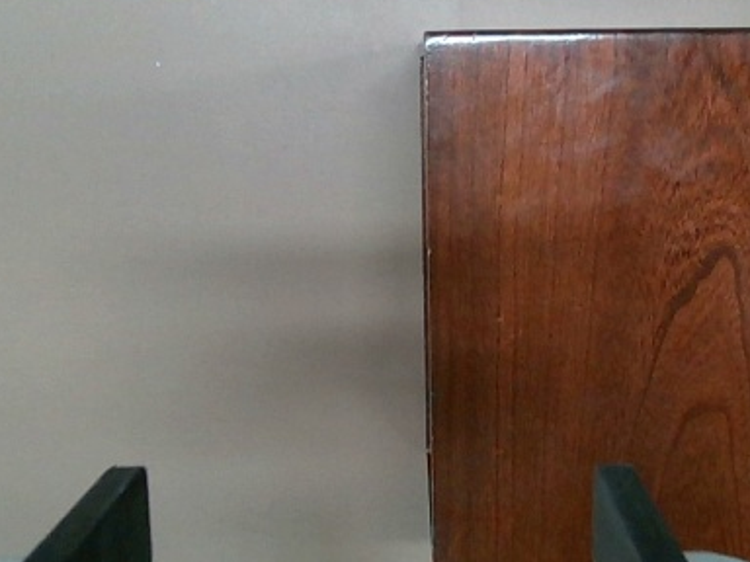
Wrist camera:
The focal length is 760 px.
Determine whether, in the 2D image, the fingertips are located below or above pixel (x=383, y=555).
above
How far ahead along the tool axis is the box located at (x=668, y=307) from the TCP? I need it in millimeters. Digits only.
239
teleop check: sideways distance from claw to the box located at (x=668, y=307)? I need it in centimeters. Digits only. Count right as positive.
14.3
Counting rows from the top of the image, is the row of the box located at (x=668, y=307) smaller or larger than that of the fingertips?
smaller
